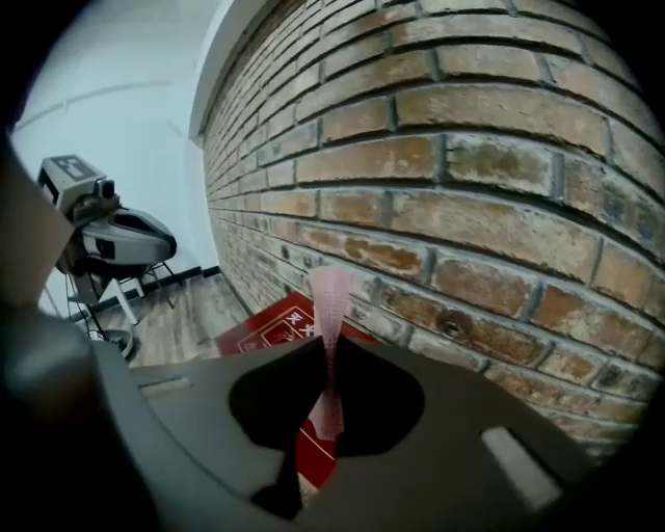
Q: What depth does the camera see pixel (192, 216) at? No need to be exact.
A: 123 centimeters
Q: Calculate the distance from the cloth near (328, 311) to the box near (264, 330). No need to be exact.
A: 20 centimeters
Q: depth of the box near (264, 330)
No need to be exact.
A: 24 centimeters
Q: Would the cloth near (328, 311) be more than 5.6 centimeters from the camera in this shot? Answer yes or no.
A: yes
